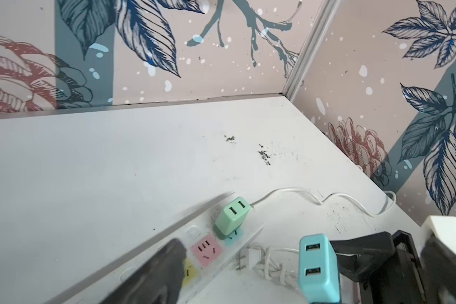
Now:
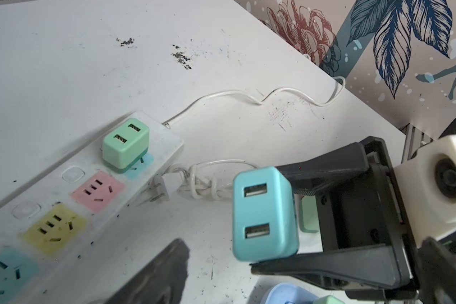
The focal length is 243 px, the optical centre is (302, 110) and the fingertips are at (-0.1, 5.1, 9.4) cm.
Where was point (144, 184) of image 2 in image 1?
[235, 253]
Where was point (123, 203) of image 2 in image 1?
[220, 265]
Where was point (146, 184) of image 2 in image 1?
[236, 253]
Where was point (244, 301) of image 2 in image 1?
out of view
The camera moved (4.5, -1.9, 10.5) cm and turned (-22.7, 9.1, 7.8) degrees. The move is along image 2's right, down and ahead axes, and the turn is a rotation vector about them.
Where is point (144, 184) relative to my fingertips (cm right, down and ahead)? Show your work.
Same point in image 1: (235, 253)
Lens distortion: small
With the camera's turn undone = (235, 253) rotated by (22.7, -9.1, -7.8) degrees = (216, 156)
Shift in x = 216 - 144 = 72 px
Pixels from centre = 216 - 302 = -86 px
Depth = (focal length * move right - pixels from centre * move ahead) / shift = (243 * 4.5 - (-86) * 10.5) / 72 = (1093.5 - (-903)) / 72 = 1996.5 / 72 = 27.7 cm
Right of the camera ~ -18.1 cm
Down from the camera ~ 7.9 cm
From the fingertips = (right, down, depth) - fingertips = (-18.1, 7.9, 27.7) - (-0.1, 5.1, 9.4) = (-18.0, 2.8, 18.3) cm
Is that point where the fingertips would close? no
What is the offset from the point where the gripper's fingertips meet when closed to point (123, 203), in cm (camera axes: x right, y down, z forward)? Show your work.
Same point in image 1: (220, 265)
Lens distortion: small
With the camera's turn undone = (220, 265) rotated by (22.7, -9.1, -7.8) degrees = (205, 168)
Shift in x = 205 - 123 = 82 px
Pixels from centre = 205 - 302 = -97 px
Depth = (focal length * move right - pixels from centre * move ahead) / shift = (243 * 4.5 - (-97) * 10.5) / 82 = (1093.5 - (-1018.5)) / 82 = 2112 / 82 = 25.8 cm
Right of the camera ~ -19.0 cm
Down from the camera ~ 9.2 cm
From the fingertips = (right, down, depth) - fingertips = (-19.0, 9.2, 25.8) - (-0.1, 5.1, 9.4) = (-18.9, 4.1, 16.4) cm
Is that point where the fingertips would close? no
